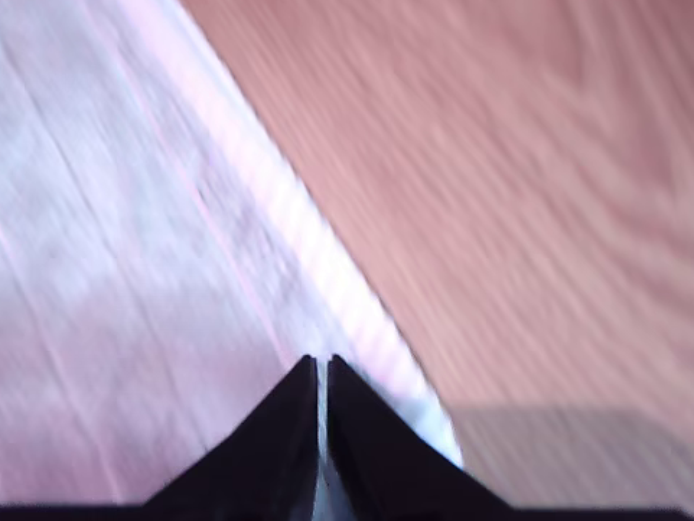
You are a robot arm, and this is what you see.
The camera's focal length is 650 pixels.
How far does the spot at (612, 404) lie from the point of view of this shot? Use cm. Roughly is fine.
16
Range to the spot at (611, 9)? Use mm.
183
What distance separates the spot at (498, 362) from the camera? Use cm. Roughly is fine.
16
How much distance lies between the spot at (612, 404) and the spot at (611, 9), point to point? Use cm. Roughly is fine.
11
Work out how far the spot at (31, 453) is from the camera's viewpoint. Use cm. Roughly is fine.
14
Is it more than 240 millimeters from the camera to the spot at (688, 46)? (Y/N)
N.
